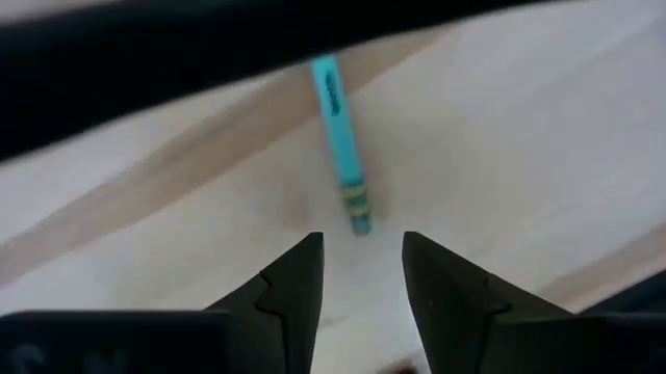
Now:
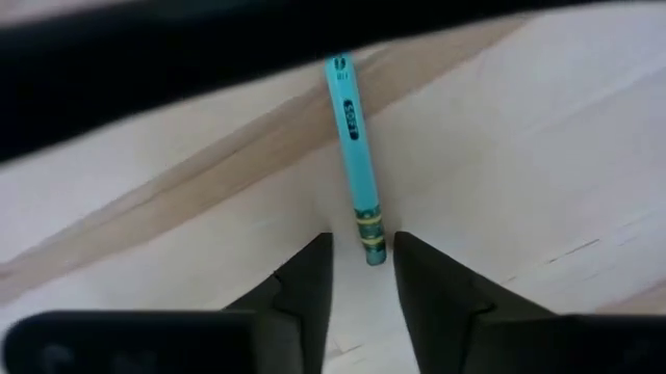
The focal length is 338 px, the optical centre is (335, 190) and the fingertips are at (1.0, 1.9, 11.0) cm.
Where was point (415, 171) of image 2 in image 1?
[397, 145]
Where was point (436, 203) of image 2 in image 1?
[419, 174]
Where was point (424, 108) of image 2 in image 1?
[401, 85]
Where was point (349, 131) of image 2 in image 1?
[330, 107]
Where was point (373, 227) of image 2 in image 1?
[359, 199]
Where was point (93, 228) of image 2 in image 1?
[86, 209]
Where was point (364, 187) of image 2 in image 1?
[348, 160]
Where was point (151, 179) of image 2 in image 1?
[139, 160]
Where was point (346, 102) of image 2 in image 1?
[327, 79]
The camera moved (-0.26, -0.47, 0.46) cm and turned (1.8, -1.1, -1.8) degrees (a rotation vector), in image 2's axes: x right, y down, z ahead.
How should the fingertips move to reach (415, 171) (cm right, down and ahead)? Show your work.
Same point in image 1: (397, 145)
Lens distortion: small
With the camera's turn undone = (397, 145) rotated by (-1.8, 1.1, 1.8) degrees = (405, 158)
Parallax in y = 158 − 171 = -13 px
Pixels from centre = 158 − 190 = -32 px
Depth = (focal length × move down − pixels from centre × move ahead) ÷ parallax = (338 × (-0.47) − (-32) × 0.46) ÷ (-13) = (-158.86 − (-14.72)) ÷ (-13) = -144.14 ÷ (-13) = 11.1 cm
Right of the camera = (x − centre x) × depth ÷ focal length = (415 − 335) × 11.1 ÷ 338 = 2.6 cm
Down from the camera = (y − centre y) × depth ÷ focal length = (171 − 190) × 11.1 ÷ 338 = -0.6 cm
From the fingertips = (right, down, depth) − fingertips = (2.6, -0.6, 11.1) − (1.0, 1.9, 11.0) = (1.6, -2.5, 0.1) cm
Between the fingers? no
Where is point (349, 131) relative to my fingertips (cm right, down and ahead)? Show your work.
Same point in image 1: (330, 107)
Lens distortion: small
With the camera's turn undone = (330, 107) rotated by (-1.8, 1.1, 1.8) degrees = (339, 118)
Parallax in y = 118 − 131 = -13 px
Pixels from centre = 118 − 190 = -72 px
Depth = (focal length × move down − pixels from centre × move ahead) ÷ parallax = (338 × (-0.47) − (-72) × 0.46) ÷ (-13) = (-158.86 − (-33.12)) ÷ (-13) = -125.74 ÷ (-13) = 9.7 cm
Right of the camera = (x − centre x) × depth ÷ focal length = (349 − 335) × 9.7 ÷ 338 = 0.4 cm
Down from the camera = (y − centre y) × depth ÷ focal length = (131 − 190) × 9.7 ÷ 338 = -1.7 cm
From the fingertips = (right, down, depth) − fingertips = (0.4, -1.7, 9.7) − (1.0, 1.9, 11.0) = (-0.6, -3.6, -1.3) cm
Between the fingers? no
